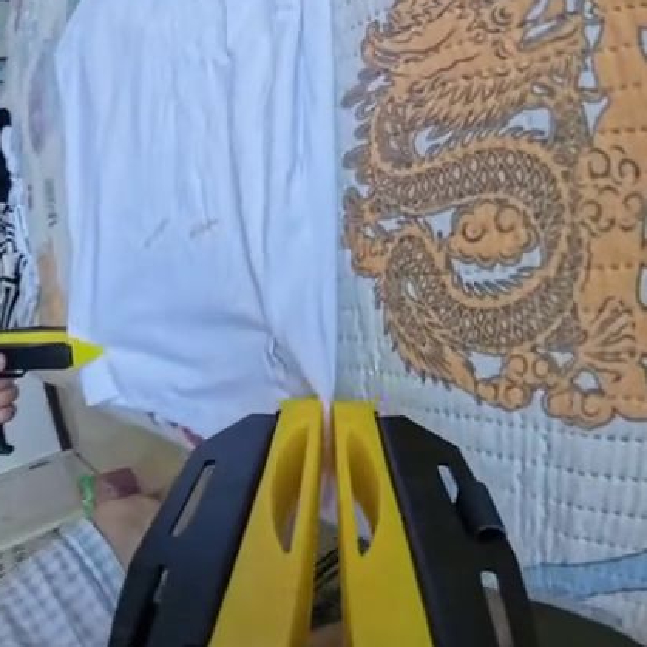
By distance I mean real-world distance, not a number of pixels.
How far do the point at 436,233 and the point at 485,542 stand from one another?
102 millimetres

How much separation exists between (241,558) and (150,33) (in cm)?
30.8

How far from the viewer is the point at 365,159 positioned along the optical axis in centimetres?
15.9

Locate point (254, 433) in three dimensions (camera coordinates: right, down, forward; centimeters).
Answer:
(-1.7, 2.6, 10.1)

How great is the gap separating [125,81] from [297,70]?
168 mm

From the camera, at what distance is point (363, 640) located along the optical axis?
0.05 metres

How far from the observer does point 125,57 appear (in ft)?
0.87

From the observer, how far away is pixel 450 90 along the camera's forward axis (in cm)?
13.1

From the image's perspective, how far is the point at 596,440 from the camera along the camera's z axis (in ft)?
0.37

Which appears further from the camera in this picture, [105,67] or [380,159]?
[105,67]

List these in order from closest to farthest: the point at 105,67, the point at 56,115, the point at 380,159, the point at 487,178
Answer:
the point at 487,178
the point at 380,159
the point at 105,67
the point at 56,115

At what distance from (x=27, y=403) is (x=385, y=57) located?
301.3cm

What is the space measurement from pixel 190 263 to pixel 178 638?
0.707 feet

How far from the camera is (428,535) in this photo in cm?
7.2

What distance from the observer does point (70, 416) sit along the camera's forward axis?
254.6cm

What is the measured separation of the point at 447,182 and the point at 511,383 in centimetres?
6.8

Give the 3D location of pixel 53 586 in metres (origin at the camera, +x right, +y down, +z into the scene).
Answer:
(-0.291, 0.262, 0.348)

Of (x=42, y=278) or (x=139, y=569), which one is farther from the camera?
(x=42, y=278)

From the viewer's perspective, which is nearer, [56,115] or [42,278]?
[56,115]

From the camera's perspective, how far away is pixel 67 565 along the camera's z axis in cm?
37.5

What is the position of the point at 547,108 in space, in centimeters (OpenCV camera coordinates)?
(6.4, -6.5, 11.2)

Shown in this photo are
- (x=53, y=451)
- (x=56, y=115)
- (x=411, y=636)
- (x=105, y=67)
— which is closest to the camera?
(x=411, y=636)

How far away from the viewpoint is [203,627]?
54mm
